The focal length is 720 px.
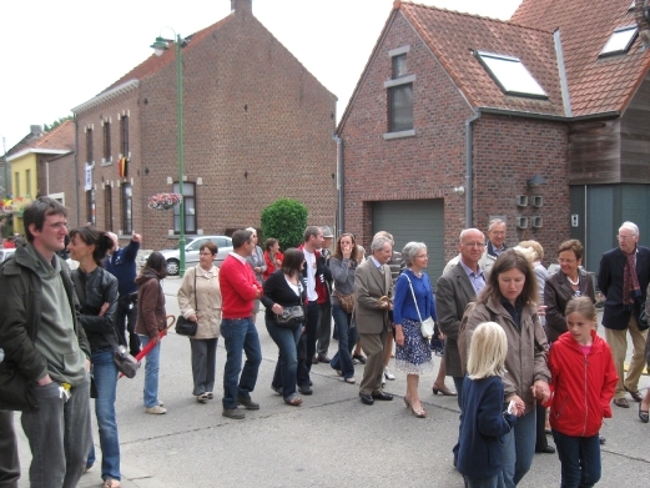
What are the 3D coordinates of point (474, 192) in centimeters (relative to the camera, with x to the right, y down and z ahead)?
(321, -110, 1533)

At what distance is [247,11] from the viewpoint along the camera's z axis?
33331mm

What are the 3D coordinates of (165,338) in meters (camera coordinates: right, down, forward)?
(-2.75, 1.63, 12.40)

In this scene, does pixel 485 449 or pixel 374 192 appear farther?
pixel 374 192

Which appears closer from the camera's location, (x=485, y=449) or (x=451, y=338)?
(x=485, y=449)

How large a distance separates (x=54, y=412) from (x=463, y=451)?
2.20m

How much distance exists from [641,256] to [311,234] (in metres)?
3.90

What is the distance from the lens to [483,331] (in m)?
3.78

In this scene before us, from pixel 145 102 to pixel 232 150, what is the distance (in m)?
4.31

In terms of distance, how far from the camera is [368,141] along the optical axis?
59.5ft

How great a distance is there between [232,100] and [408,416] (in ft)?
90.7

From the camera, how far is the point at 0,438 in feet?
16.7

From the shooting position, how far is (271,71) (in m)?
33.8

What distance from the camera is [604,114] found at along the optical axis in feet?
50.8

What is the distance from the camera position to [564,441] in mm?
4357

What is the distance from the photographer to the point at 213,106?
3263cm

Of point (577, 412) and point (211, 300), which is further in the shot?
point (211, 300)

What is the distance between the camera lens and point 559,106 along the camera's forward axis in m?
16.5

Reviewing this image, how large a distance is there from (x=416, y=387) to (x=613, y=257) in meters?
2.47

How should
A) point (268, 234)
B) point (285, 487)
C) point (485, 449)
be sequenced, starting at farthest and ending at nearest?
point (268, 234)
point (285, 487)
point (485, 449)

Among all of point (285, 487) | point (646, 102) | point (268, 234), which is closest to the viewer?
point (285, 487)

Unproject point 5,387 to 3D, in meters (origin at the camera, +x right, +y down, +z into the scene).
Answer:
(-1.67, 0.75, 3.77)

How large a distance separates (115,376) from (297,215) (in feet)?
70.9
